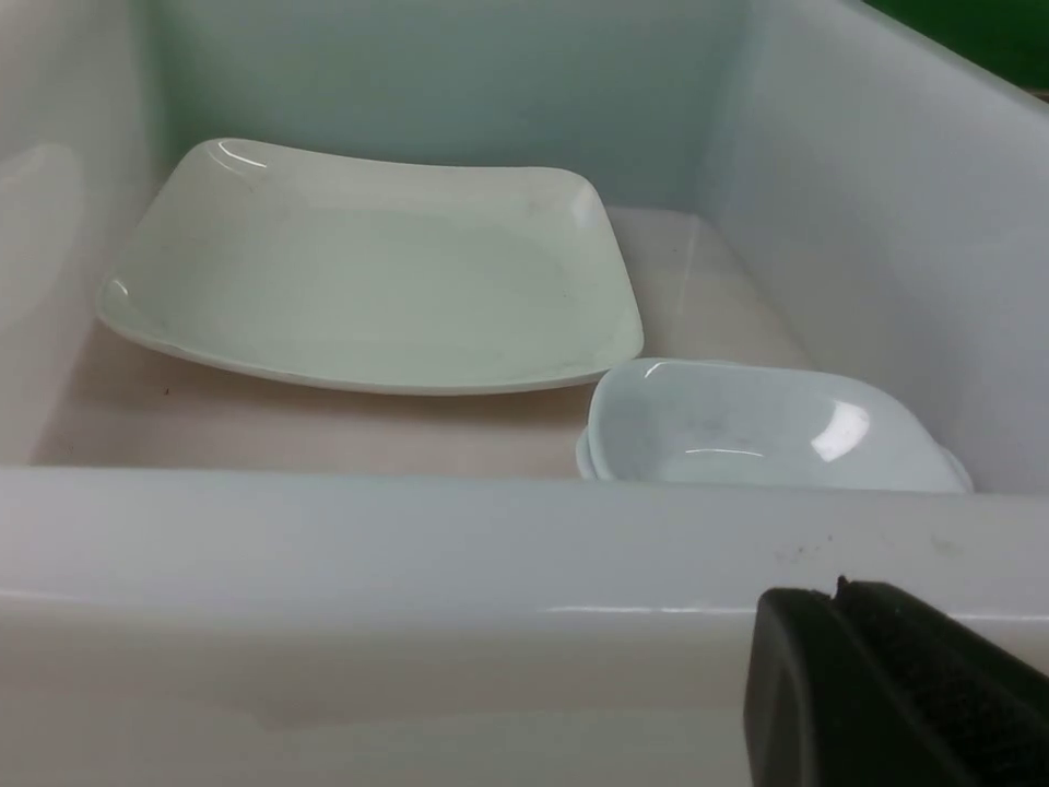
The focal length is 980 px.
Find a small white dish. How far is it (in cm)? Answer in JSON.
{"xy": [693, 422], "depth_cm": 38.8}
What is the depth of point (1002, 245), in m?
0.35
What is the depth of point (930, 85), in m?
0.41
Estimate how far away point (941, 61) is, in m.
0.41
